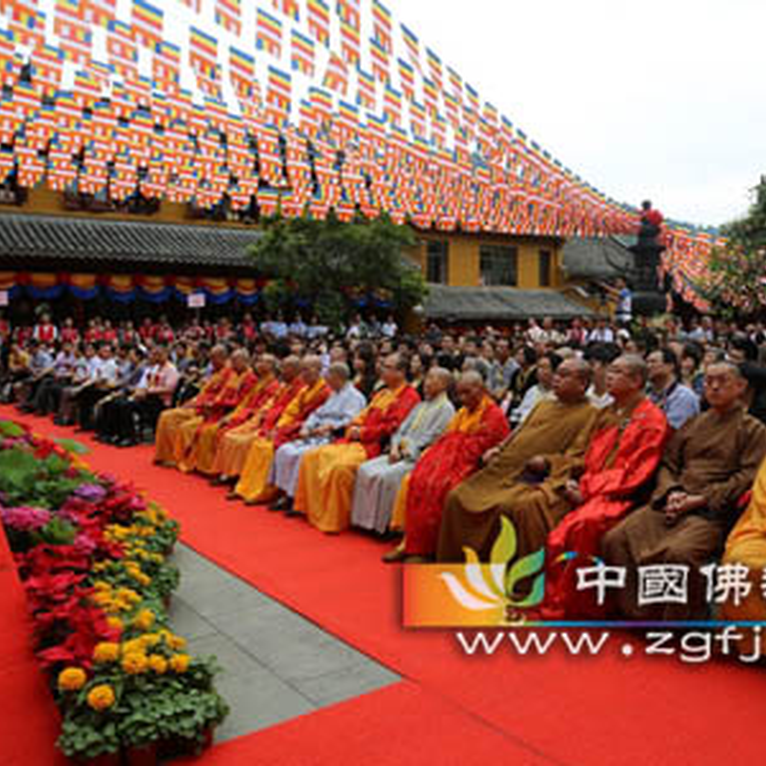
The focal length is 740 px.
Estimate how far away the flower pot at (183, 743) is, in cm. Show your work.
Edge pixels: (160, 753), (214, 736)
Actual size ≈ 21.6 cm
Apparent size = √((214 - 160)² + (753 - 736)²) = 57 px
Distance = focal length · actual size / apparent size = 740 · 21.6 / 57 = 280.4 cm
